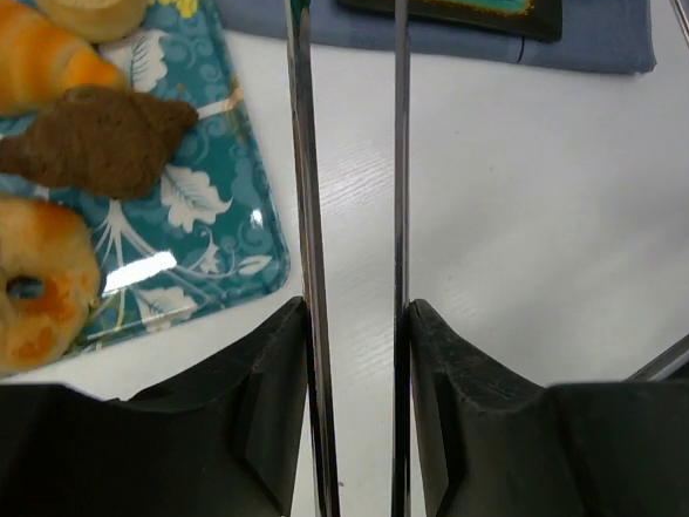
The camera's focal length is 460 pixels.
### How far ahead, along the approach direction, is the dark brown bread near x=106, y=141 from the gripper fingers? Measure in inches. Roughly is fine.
6 in

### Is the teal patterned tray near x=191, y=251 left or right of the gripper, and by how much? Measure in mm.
left 127 mm

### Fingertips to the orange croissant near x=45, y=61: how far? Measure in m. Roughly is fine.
0.27 m

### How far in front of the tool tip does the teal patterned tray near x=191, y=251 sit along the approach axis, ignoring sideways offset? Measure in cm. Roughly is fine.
13 cm

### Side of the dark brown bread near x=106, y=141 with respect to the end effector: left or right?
left

